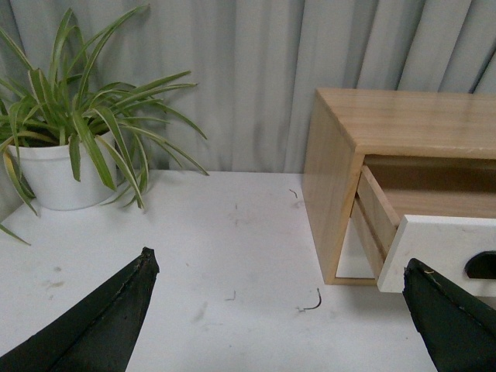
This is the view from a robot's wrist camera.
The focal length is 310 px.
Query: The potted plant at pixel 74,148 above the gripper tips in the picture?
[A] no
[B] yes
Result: [B] yes
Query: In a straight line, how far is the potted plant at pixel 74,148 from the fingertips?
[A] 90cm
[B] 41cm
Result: [B] 41cm
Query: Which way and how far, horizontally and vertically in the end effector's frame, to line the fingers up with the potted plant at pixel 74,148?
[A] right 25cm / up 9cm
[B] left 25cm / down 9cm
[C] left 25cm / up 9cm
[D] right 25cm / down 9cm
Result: [B] left 25cm / down 9cm
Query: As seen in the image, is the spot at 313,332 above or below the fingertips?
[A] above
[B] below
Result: [B] below
